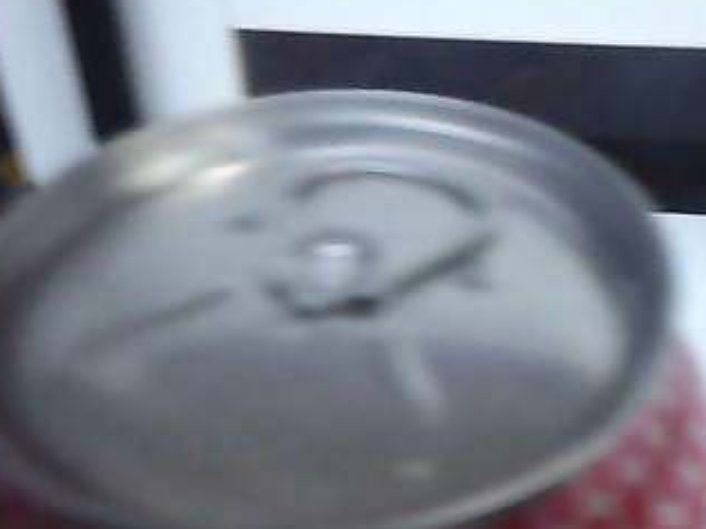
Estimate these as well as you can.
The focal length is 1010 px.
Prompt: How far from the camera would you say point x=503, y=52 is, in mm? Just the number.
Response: 267

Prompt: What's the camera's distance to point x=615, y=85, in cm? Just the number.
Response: 26.7

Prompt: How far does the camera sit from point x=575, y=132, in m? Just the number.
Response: 0.277

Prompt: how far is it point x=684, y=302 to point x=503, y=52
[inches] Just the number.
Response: 3.2

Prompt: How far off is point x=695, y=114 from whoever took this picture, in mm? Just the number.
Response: 268

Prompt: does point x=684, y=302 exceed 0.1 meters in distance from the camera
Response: yes

